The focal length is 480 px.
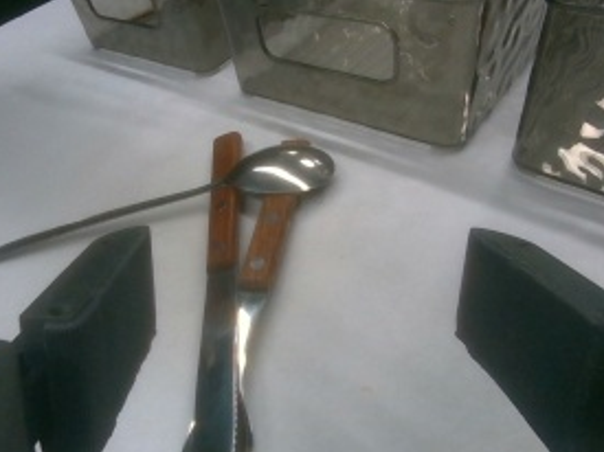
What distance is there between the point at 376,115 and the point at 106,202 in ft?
0.50

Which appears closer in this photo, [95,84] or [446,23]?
[446,23]

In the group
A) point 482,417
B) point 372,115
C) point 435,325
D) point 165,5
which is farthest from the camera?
point 165,5

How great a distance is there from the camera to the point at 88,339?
0.06m

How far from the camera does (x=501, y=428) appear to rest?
15.3cm

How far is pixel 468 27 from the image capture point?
19.8cm

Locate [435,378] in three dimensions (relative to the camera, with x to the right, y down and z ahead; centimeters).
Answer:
(4.5, 5.2, 16.7)

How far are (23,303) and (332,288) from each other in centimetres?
14.1

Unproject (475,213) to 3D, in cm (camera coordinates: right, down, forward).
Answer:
(7.5, -0.5, 21.5)

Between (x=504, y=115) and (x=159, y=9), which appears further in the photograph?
(x=159, y=9)

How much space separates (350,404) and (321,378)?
1.4cm

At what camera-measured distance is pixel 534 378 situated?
0.265 ft

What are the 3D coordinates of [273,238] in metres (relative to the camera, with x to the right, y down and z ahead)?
(-0.013, 0.005, 0.202)

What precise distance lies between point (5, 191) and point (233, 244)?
16.6 cm

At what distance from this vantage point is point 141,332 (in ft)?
0.28

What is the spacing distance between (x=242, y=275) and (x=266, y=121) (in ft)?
0.42

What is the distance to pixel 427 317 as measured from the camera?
183mm

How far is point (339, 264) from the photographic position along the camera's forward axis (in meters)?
0.20

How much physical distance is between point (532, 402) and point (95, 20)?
403 millimetres

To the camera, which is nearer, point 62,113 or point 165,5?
point 165,5

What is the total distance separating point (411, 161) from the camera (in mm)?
244

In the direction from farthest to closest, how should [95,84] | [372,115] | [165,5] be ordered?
[95,84] → [165,5] → [372,115]

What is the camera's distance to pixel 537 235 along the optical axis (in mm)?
203
